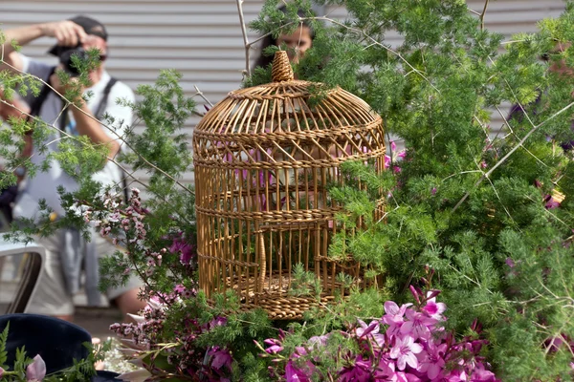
Of the two, the black cap @ (88, 29) and the spot at (478, 136), the farther is the black cap @ (88, 29).
The black cap @ (88, 29) and the white shirt @ (50, 116) are 1.2 feet apart.
The direct distance between the spot at (151, 30) and the spot at (525, 2) works out to 5.6 feet.
Measured from the camera, the spot at (151, 30) sits behind the spot at (432, 15) by 9.5 feet.
Measured point to point, the spot at (478, 136) and the spot at (432, 15) are 0.9 feet apart.
The white shirt @ (50, 116) lies at roughly 13.7 feet from the camera.
The depth of the spot at (525, 2) is 15.3 feet.
